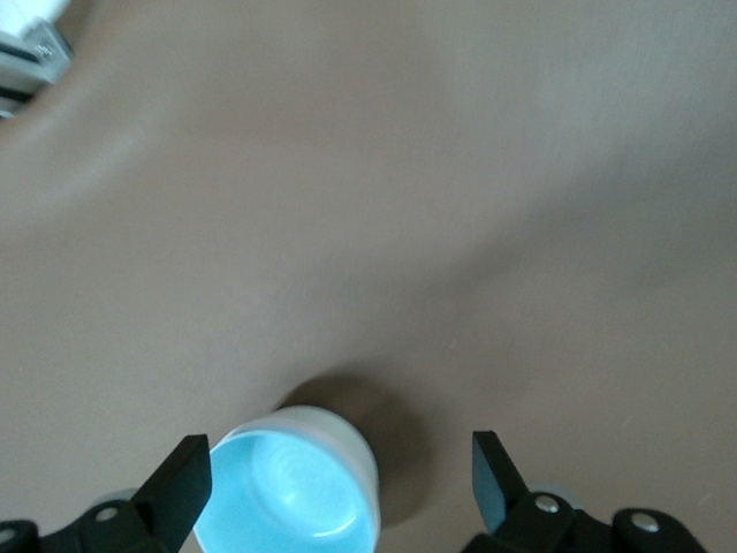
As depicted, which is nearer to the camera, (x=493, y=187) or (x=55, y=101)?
(x=493, y=187)

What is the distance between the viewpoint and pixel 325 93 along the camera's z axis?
27.6 centimetres

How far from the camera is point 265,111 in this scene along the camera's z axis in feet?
0.94

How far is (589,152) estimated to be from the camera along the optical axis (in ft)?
0.81

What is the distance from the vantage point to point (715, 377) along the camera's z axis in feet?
0.80

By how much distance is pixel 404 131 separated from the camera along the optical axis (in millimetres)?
268

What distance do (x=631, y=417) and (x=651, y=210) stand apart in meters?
0.12

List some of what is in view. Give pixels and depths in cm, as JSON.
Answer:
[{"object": "blue bowl", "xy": [289, 497], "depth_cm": 29.9}]

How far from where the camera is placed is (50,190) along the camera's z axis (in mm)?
332

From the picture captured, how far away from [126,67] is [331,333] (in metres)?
0.23

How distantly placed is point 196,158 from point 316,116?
90 millimetres

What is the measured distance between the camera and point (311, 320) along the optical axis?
0.30 meters

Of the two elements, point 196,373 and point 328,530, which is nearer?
point 328,530

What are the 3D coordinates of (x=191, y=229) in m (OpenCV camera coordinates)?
(-0.125, -0.034, 0.310)

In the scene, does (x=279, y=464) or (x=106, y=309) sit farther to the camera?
(x=106, y=309)

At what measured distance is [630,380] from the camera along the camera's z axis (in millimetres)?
256

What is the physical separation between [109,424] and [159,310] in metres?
0.11

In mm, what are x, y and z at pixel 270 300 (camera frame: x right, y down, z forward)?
(-69, 15, 305)
